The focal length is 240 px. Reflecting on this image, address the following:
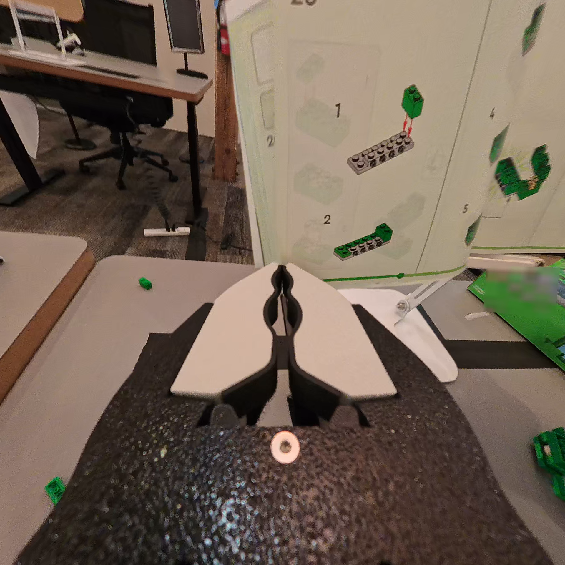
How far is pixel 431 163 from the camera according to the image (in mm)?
130

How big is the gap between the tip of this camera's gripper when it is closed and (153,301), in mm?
249

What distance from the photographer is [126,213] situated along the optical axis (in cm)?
157.9

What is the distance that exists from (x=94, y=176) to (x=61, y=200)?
41.1 cm

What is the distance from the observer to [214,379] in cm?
6.7

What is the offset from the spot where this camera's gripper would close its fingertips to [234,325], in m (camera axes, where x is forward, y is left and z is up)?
(-0.059, 0.017, -0.024)

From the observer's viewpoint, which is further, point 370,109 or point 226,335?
point 370,109

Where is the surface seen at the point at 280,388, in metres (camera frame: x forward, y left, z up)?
(0.269, 0.002, -0.120)

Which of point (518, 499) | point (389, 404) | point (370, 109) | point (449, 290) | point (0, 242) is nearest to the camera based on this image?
point (389, 404)

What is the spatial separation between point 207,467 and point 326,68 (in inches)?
5.77

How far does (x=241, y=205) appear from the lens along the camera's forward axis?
1.955m

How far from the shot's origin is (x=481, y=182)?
0.142 m

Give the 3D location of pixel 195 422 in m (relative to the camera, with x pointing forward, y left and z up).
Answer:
(0.057, 0.021, -0.034)

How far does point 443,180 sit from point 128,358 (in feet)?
1.053

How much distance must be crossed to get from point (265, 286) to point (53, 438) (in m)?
0.246

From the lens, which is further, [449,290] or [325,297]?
[449,290]

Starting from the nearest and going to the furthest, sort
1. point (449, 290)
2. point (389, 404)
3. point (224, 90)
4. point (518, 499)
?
point (389, 404) < point (518, 499) < point (449, 290) < point (224, 90)

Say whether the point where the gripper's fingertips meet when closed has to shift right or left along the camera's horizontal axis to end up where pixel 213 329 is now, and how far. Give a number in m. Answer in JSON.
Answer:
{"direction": "left", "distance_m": 0.024}

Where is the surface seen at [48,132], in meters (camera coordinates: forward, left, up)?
(2.275, 2.246, 1.439)

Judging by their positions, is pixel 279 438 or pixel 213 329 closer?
pixel 279 438

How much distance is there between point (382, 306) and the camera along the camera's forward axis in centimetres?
39.1

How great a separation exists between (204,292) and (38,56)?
1.499m

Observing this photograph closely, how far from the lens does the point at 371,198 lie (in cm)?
13.2

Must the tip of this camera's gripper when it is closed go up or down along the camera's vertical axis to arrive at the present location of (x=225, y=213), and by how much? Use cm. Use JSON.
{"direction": "up", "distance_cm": 52.2}

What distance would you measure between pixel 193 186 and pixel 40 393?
169.0cm

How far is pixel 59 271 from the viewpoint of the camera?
289 millimetres

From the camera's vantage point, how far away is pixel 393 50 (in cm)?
10.5
